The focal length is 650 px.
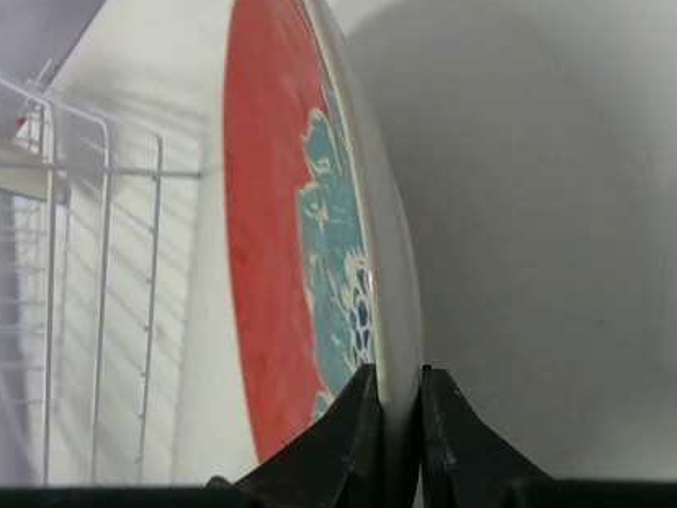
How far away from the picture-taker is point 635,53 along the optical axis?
0.15 m

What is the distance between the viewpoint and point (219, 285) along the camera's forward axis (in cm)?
35.5

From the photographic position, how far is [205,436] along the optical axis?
37.8 cm

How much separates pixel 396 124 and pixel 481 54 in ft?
0.14

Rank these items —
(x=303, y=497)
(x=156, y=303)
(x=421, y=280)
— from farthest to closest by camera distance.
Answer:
(x=156, y=303)
(x=421, y=280)
(x=303, y=497)

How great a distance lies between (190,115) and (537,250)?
0.27 metres

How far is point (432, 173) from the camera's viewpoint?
212mm

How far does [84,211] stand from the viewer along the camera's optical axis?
0.60m

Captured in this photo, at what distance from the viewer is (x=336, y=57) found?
14.0 centimetres

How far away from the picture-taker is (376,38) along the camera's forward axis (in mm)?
236

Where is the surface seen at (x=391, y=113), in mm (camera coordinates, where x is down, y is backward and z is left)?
(-49, -230, -19)

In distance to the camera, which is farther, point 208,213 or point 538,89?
point 208,213

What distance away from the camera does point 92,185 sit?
0.57 metres

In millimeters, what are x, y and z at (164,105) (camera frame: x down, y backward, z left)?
(-93, -422, 108)

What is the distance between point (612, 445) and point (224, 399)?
0.24m

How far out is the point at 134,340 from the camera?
19.02 inches

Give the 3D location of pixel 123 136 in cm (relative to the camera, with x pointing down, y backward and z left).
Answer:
(-8.6, -49.7, 15.7)

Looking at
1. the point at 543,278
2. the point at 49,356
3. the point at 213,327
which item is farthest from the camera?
the point at 49,356

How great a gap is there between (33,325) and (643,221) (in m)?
0.81

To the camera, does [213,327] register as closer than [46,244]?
Yes

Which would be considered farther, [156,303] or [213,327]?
[156,303]

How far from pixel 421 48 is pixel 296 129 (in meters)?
0.05

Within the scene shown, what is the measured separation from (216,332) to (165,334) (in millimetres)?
83
